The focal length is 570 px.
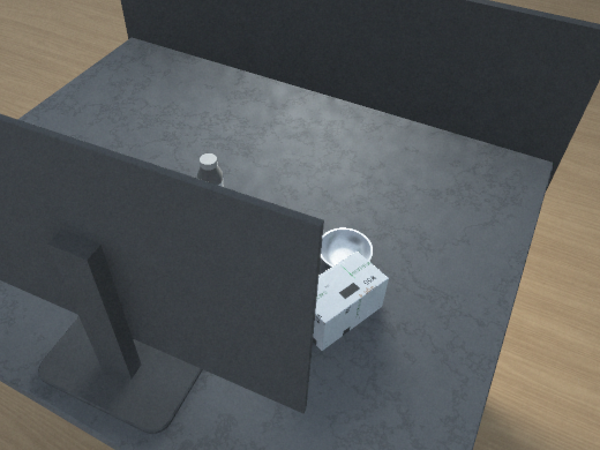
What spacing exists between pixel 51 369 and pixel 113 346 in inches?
5.36

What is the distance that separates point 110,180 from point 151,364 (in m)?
0.382

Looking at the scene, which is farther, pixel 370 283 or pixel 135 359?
pixel 370 283

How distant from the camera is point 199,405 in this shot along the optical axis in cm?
79.6

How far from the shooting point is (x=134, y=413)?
0.774 meters

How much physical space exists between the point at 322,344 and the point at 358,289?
0.098 meters

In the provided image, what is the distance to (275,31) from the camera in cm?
125.8

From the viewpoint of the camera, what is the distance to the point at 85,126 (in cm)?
121.0

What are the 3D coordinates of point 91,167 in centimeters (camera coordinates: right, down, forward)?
(-19.9, -5.4, 53.2)

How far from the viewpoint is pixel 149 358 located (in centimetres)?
83.1

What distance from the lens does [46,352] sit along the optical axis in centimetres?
84.1

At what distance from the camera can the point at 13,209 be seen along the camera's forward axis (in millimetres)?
657

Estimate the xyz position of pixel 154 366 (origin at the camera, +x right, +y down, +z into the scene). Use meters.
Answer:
(-0.212, 0.206, 0.822)

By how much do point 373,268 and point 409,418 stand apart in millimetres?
218

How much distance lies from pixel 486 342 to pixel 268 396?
0.365 m

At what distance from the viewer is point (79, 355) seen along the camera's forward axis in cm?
82.8

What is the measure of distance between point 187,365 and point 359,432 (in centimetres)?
26.0

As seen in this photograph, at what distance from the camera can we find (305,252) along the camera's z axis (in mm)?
489

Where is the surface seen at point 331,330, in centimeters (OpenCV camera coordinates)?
(4.6, 15.4, 83.8)
